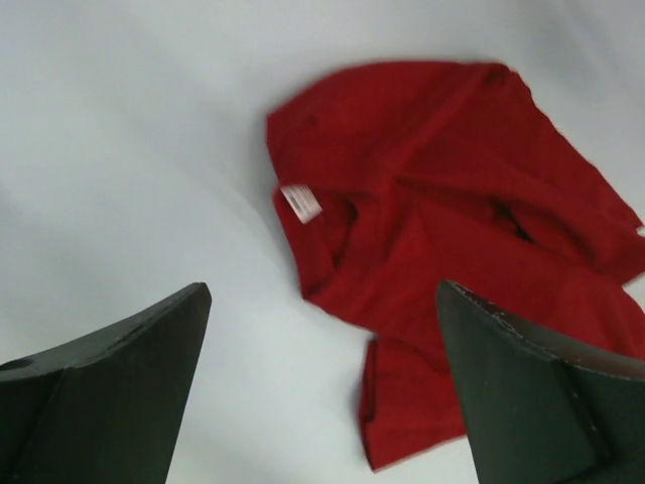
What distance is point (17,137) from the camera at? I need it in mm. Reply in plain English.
The camera is 232 millimetres from point (17,137).
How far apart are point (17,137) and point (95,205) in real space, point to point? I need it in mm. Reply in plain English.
The distance is about 57 millimetres.
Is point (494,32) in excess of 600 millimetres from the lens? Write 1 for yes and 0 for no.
0
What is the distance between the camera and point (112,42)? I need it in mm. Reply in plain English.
It's 232 millimetres away.
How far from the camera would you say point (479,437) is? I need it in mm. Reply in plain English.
Close to 109 millimetres.
